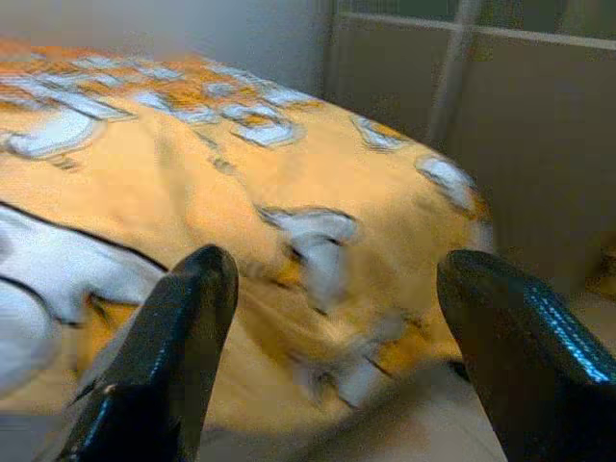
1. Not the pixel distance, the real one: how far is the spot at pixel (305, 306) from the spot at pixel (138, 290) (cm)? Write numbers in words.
nineteen centimetres
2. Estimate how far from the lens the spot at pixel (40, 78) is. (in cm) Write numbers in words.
ninety-three centimetres
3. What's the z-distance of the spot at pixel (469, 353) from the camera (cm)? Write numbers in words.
nine centimetres
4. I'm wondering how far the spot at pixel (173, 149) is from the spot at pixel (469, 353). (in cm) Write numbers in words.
forty-six centimetres
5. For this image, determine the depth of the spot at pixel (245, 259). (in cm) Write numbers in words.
forty-five centimetres
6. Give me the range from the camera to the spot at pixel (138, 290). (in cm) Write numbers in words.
thirty-nine centimetres
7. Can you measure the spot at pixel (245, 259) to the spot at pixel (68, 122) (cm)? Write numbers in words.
thirty centimetres
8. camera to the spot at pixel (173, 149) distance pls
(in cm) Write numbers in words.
forty-eight centimetres
